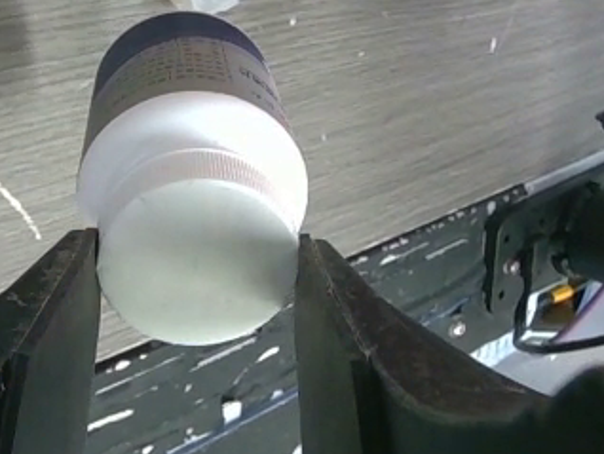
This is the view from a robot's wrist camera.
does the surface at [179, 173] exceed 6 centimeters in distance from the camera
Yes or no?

Yes

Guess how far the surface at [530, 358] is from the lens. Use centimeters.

9.3 centimeters

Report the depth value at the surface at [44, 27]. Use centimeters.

24.5 centimeters

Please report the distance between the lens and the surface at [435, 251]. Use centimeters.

45.8 centimeters

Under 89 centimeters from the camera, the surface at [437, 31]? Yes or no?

Yes

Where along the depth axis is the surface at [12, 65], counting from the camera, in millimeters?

241 millimeters

